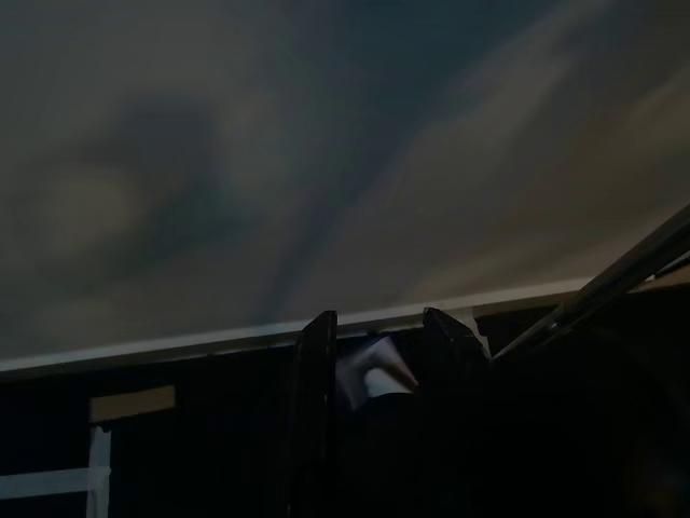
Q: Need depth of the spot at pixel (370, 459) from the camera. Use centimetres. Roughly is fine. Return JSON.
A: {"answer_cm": 10}
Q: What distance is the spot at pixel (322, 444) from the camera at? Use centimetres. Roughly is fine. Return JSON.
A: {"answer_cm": 7}
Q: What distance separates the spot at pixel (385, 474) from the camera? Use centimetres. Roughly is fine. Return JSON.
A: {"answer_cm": 9}
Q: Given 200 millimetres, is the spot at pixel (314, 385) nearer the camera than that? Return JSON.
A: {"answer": true}
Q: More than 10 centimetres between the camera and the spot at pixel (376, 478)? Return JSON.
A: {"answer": false}
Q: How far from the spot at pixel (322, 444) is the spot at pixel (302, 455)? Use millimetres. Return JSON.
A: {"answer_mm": 5}
